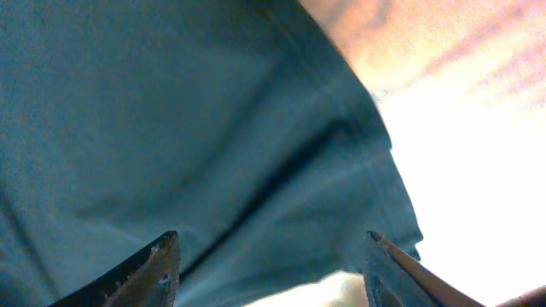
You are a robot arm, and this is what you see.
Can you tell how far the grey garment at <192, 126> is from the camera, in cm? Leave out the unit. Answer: 20.4
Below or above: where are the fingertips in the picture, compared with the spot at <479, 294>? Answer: above
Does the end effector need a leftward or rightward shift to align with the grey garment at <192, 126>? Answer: left
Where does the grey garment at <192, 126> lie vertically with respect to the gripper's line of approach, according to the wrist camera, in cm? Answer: 0.4 up
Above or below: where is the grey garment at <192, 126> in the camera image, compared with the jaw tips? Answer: above
